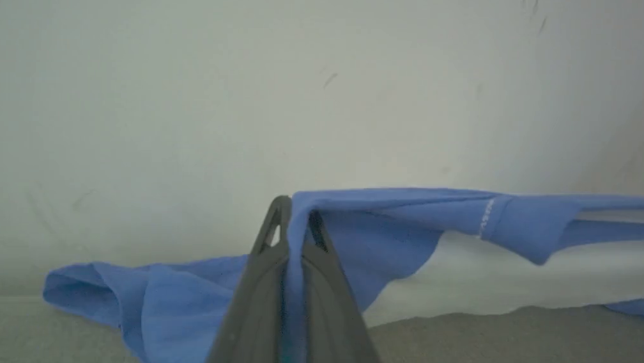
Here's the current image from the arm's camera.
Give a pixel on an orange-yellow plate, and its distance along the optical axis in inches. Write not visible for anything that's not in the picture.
not visible
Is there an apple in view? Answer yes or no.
No.
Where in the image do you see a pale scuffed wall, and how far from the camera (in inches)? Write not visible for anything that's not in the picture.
(305, 64), 9 inches
